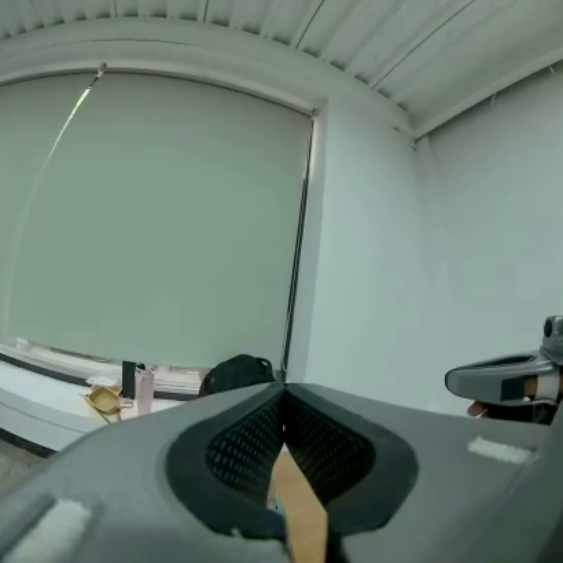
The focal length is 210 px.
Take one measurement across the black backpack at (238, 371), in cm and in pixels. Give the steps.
Real span ≈ 34.4 cm
Edges: (203, 379), (270, 365)
Apparent span = √((270 − 203)² + (379 − 365)²) = 68 px
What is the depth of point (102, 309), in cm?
88.4
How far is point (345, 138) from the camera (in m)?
1.230
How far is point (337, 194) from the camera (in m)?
1.160
